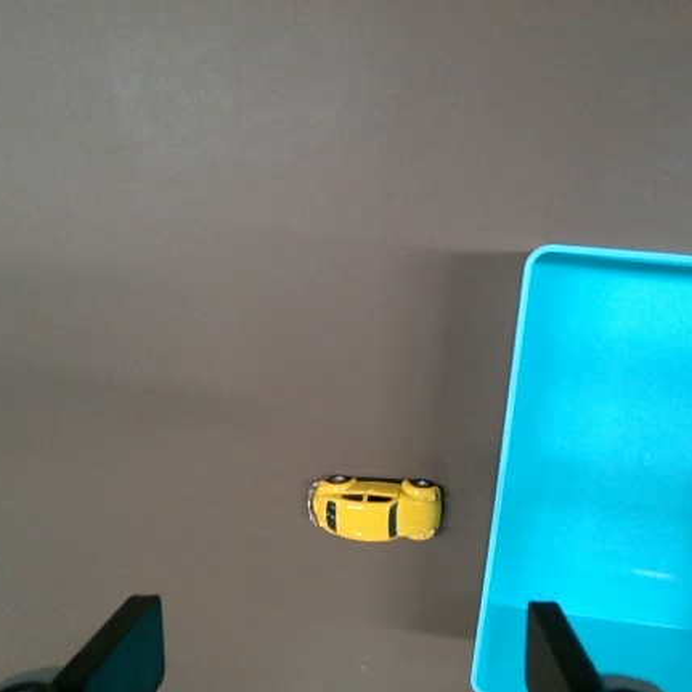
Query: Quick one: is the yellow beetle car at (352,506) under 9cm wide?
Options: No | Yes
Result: Yes
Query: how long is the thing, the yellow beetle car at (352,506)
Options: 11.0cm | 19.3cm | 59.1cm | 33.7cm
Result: 11.0cm
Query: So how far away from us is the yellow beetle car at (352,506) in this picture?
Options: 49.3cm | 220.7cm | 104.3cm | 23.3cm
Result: 49.3cm
